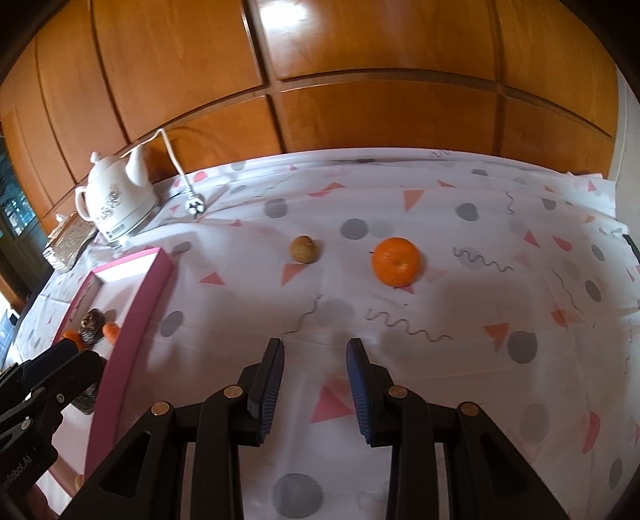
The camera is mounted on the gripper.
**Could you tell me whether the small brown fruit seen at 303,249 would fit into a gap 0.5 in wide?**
Nope.

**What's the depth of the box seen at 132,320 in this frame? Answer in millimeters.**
188

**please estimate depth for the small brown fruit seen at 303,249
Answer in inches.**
9.0

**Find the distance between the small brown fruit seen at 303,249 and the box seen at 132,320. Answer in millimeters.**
183

